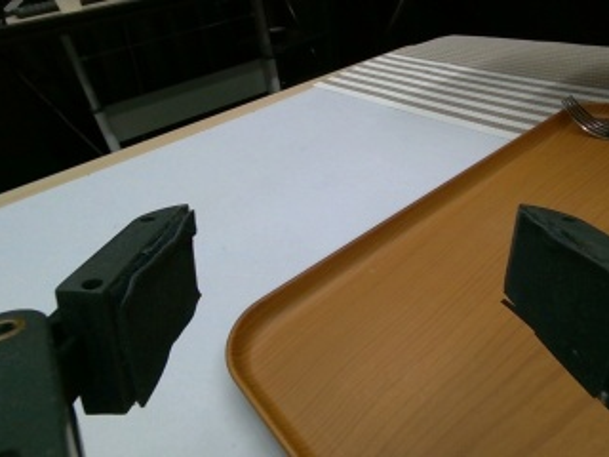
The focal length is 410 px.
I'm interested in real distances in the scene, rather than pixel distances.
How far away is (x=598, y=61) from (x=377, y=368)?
49.3cm

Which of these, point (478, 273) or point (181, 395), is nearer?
point (181, 395)

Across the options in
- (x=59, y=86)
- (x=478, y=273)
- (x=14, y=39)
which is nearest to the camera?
(x=478, y=273)

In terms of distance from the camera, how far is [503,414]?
0.16m

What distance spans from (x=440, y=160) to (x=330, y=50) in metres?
1.66

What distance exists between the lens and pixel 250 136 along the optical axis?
45.2cm

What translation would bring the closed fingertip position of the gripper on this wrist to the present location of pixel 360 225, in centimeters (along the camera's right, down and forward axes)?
(2.4, -0.4, 17.8)

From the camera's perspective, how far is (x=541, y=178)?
289 mm

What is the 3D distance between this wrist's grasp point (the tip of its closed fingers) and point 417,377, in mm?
102

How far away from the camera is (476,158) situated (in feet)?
1.10

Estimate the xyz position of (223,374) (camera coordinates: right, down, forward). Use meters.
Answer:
(-0.040, 0.073, 0.210)

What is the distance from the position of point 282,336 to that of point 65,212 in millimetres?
273

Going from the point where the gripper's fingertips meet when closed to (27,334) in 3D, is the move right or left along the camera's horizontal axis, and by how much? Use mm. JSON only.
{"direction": "left", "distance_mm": 58}

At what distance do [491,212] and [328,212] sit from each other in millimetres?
114

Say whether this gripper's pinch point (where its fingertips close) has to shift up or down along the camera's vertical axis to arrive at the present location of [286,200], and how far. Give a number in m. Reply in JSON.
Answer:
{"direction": "up", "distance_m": 0.024}

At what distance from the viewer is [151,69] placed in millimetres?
1661

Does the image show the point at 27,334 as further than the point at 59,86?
No

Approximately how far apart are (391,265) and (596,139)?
0.716 feet

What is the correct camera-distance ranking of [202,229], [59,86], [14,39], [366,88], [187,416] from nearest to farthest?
[187,416]
[202,229]
[366,88]
[14,39]
[59,86]

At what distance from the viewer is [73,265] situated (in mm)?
310

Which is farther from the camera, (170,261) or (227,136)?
(227,136)

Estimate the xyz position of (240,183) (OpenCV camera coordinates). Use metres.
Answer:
(-0.056, -0.040, 0.369)

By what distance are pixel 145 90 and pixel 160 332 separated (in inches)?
70.82

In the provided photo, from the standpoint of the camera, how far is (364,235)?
0.25m

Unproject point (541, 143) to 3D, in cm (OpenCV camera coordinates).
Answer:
(19.4, -6.9, 32.8)

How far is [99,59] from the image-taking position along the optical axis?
5.133 ft

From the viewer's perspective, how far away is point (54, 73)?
1.68 m
